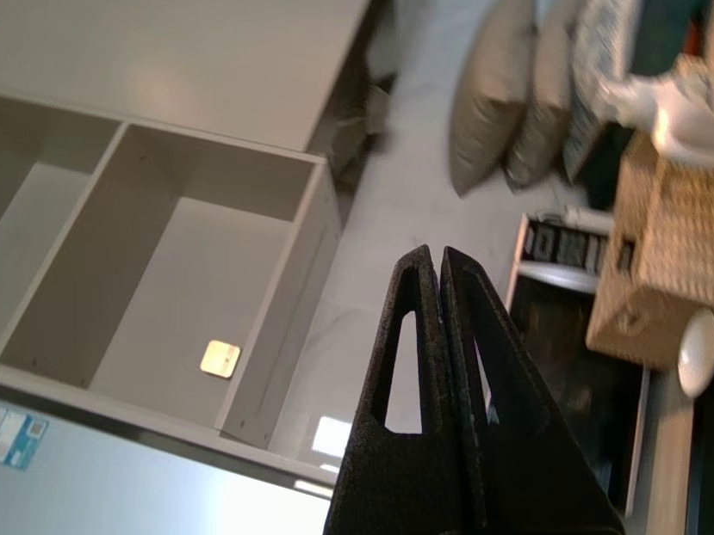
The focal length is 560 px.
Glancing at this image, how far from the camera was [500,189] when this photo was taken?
177.5 cm

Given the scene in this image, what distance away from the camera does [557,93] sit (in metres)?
1.456

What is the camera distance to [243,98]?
5.100 feet

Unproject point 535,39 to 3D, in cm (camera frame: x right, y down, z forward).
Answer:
(51.3, -65.4, 157.6)

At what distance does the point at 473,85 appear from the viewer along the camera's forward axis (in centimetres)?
152.8

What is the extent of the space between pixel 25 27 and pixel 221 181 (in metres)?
0.761

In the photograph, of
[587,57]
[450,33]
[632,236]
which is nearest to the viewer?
[632,236]

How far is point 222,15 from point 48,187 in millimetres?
779

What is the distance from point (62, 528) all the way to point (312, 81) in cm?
122.8

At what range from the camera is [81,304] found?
1461mm

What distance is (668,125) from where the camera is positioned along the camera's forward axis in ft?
2.253

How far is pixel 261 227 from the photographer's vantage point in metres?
1.747

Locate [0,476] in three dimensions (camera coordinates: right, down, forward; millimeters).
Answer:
(-468, 277, 748)

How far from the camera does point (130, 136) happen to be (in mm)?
1516

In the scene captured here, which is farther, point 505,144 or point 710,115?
point 505,144

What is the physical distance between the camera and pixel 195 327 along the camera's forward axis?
161.8cm

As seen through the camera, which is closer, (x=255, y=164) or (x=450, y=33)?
(x=255, y=164)

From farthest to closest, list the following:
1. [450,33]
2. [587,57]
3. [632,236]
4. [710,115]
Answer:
[450,33]
[587,57]
[632,236]
[710,115]

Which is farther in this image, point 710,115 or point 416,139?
point 416,139

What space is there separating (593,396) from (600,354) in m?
0.079

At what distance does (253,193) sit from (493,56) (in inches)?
30.87

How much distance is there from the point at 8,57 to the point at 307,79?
881 millimetres

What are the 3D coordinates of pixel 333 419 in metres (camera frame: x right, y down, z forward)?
(-0.060, 0.410, 1.494)
